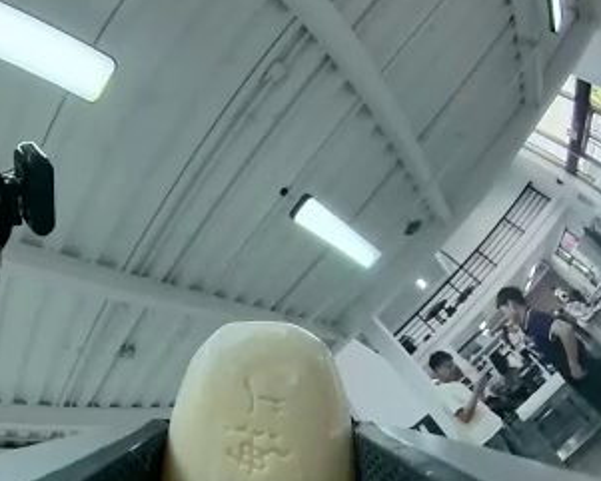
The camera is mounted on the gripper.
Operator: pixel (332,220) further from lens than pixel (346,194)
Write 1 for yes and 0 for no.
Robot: 0
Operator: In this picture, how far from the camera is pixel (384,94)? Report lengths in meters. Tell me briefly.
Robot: The photo places pixel (384,94) at a depth of 1.84 m.
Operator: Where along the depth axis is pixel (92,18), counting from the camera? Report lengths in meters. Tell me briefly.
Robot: The distance between the lens and pixel (92,18) is 0.96 m.
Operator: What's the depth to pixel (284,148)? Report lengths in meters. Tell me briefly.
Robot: The camera is separated from pixel (284,148) by 1.89 m.
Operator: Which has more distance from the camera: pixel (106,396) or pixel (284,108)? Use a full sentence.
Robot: Of the pair pixel (284,108) and pixel (106,396), the one farther out is pixel (106,396).
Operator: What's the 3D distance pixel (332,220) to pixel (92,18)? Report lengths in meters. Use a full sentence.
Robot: The actual distance between pixel (332,220) and pixel (92,18) is close to 1.72 m.
